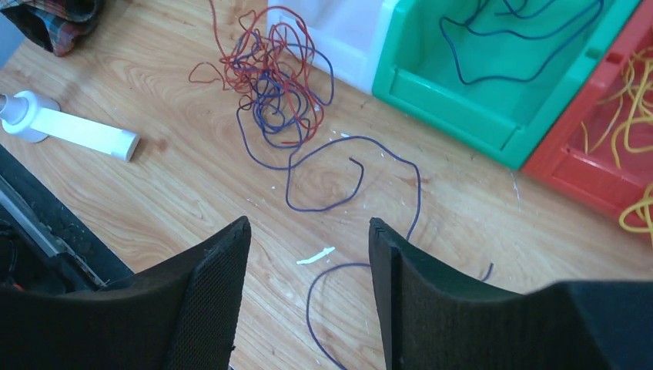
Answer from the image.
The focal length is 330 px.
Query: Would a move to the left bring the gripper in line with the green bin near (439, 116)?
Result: no
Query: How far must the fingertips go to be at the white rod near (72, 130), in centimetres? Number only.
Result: 35.7
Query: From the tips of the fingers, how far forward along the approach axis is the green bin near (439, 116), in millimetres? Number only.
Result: 109
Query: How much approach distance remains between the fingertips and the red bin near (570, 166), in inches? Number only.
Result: 2.1
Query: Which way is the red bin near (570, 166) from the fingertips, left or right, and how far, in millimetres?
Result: right by 155
